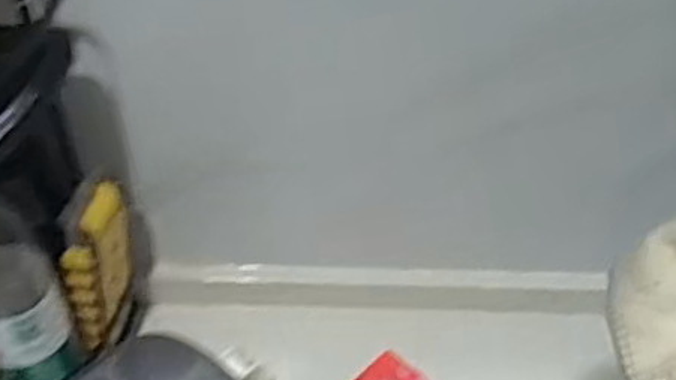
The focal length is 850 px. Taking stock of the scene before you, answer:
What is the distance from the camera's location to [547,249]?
0.708 metres

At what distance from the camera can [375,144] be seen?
716mm

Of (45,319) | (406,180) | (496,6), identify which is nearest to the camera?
(45,319)

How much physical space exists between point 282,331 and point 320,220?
102 millimetres

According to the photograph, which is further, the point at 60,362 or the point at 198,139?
the point at 198,139

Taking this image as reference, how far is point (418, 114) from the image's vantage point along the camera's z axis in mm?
704

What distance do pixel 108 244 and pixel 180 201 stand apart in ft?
0.403

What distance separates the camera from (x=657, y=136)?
635 millimetres

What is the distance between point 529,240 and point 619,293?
0.368 metres

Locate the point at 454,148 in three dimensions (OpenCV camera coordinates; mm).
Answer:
(96, -33, 707)

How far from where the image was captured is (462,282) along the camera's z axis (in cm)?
72.6

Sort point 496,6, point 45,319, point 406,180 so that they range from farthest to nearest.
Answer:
point 406,180 > point 496,6 > point 45,319

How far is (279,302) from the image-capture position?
715mm

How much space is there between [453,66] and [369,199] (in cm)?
13.2

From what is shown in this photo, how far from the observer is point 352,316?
28.08 inches

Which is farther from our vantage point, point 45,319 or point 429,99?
point 429,99

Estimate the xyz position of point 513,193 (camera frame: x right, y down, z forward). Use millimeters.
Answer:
(144, 4, 705)

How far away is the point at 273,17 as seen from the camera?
67.4cm

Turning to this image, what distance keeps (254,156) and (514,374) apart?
0.910 ft

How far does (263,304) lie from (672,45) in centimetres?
36.9

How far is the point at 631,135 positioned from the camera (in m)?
0.646

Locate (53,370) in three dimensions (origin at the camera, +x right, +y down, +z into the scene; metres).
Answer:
(-0.197, 0.125, 0.578)
